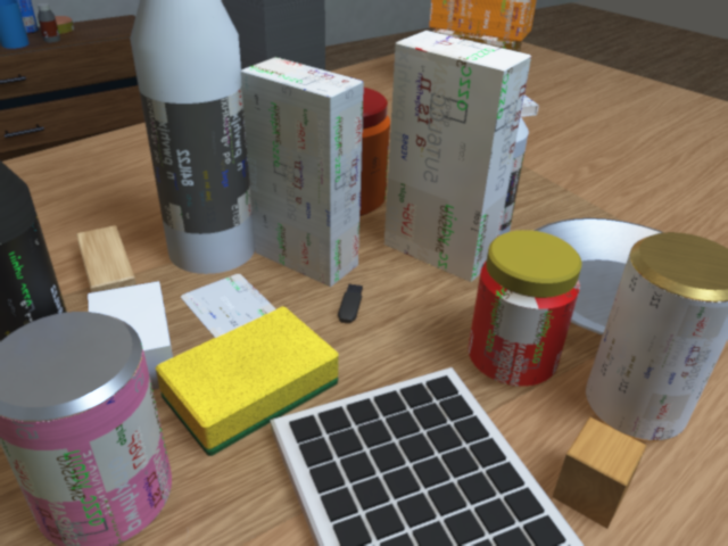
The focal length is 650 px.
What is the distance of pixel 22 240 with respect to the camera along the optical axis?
0.40 m

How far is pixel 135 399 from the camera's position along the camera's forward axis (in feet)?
1.03

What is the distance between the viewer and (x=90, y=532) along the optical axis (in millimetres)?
335

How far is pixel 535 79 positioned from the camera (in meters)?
0.97

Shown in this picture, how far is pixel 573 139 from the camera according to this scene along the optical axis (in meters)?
0.80

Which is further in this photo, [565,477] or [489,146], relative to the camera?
[489,146]

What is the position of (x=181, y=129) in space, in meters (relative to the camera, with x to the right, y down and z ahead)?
(-0.133, -0.105, 0.475)

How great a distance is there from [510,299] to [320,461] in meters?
0.15

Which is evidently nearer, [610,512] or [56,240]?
[610,512]

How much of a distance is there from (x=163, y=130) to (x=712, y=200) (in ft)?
1.81

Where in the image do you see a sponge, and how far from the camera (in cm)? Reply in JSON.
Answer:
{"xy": [247, 378], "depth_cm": 41.4}

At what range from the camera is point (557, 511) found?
1.186ft

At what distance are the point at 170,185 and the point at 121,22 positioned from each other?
1822mm

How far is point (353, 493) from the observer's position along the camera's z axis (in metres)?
0.37

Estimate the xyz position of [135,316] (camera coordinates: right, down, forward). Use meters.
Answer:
(-0.157, 0.030, 0.449)

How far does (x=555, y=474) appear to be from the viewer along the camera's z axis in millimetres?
397

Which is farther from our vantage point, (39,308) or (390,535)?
(39,308)

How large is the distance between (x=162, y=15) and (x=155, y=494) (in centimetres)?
30.6

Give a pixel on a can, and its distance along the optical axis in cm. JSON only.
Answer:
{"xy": [661, 336], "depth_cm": 37.0}

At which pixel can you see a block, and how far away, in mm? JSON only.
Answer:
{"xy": [598, 471], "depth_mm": 351}
